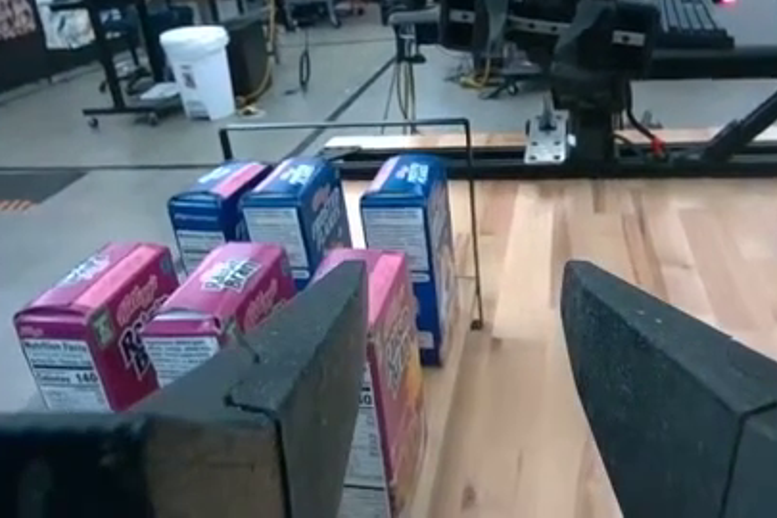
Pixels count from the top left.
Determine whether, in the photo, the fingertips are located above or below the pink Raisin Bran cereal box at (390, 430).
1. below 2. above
2. above
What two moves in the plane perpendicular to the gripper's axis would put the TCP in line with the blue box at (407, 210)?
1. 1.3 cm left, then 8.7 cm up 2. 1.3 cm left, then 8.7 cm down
2. 1.3 cm left, then 8.7 cm down
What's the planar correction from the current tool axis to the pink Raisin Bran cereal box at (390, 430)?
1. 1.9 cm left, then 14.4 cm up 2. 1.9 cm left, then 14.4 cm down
2. 1.9 cm left, then 14.4 cm down
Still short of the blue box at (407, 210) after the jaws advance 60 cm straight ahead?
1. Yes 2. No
2. No
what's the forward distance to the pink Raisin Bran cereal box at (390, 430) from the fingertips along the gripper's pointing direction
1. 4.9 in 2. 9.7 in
1. 4.9 in
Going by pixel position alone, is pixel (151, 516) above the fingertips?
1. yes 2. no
2. no
